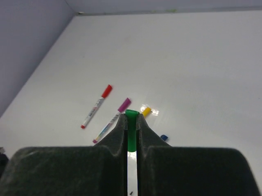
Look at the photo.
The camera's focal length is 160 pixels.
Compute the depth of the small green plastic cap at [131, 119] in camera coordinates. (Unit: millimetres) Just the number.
130
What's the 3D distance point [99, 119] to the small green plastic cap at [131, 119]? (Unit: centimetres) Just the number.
31.8
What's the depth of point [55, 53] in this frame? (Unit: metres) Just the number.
0.675
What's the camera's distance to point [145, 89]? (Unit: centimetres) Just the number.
42.1
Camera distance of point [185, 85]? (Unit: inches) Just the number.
15.1
